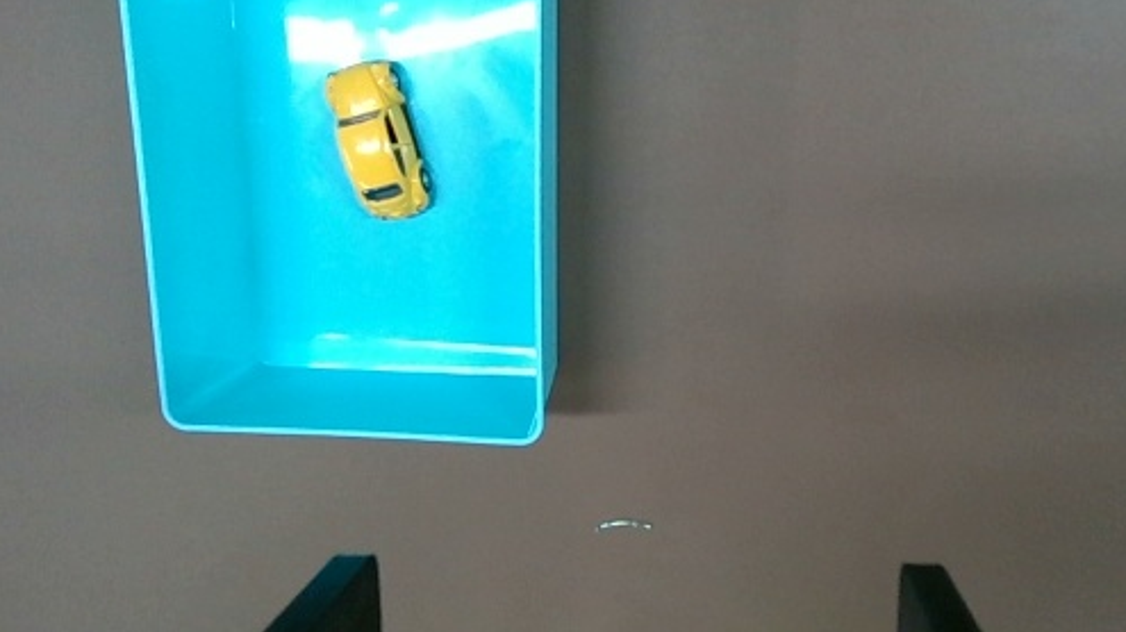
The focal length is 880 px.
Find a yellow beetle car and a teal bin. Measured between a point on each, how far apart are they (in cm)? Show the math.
Yellow beetle car: pixel (383, 162), depth ≈ 58.1 cm
Teal bin: pixel (312, 314), depth ≈ 63.8 cm
Offset in the image plane ≈ 12.5 cm
Depth offset = 63.8 − 58.1 = 5.7 cm
Total distance = √(offset in the image plane² + depth offset²) = √(12.5² + 5.7²) = 13.7 cm
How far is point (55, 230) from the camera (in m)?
0.625
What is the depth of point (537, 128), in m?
0.504
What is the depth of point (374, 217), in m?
0.620
